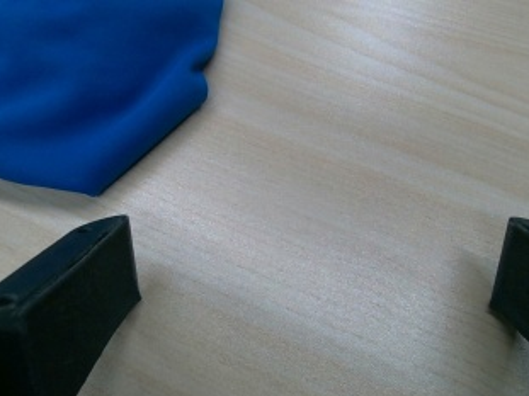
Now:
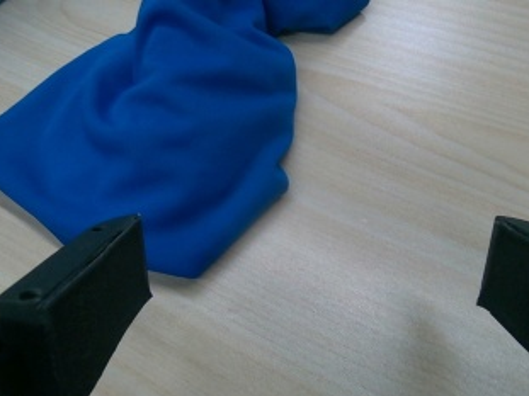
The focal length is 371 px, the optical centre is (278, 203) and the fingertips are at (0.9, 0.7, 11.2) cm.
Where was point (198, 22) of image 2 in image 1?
out of view
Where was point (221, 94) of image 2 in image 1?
out of view
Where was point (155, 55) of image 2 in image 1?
out of view
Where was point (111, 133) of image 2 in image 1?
out of view
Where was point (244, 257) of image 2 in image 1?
[154, 173]
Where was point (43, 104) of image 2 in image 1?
out of view
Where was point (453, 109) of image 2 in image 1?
[416, 21]
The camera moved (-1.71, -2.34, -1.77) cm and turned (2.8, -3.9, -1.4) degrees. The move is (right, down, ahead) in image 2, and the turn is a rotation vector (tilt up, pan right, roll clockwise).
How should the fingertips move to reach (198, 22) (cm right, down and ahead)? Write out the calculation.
Match in image 1: out of view, so can't triangulate
Depth by eye ≈ 13.7 cm
Right of the camera = (x - centre x) × depth / focal length = (198 - 278) × 13.7 / 371 = -3.0 cm
Down from the camera = (y - centre y) × depth / focal length = (22 - 203) × 13.7 / 371 = -6.7 cm
Offset = (right, down, depth) - fingertips = (-3.0, -6.7, 13.7) - (0.9, 0.7, 11.2) = (-3.9, -7.4, 2.5) cm
Would closing now pinch that exact spot? no
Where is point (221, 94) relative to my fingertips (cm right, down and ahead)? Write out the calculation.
Match in image 1: out of view, so can't triangulate
Depth by eye ≈ 13.4 cm
Right of the camera = (x - centre x) × depth / focal length = (221 - 278) × 13.4 / 371 = -2.1 cm
Down from the camera = (y - centre y) × depth / focal length = (94 - 203) × 13.4 / 371 = -3.9 cm
Offset = (right, down, depth) - fingertips = (-2.1, -3.9, 13.4) - (0.9, 0.7, 11.2) = (-3.0, -4.6, 2.2) cm
Would closing now pinch that exact spot? no
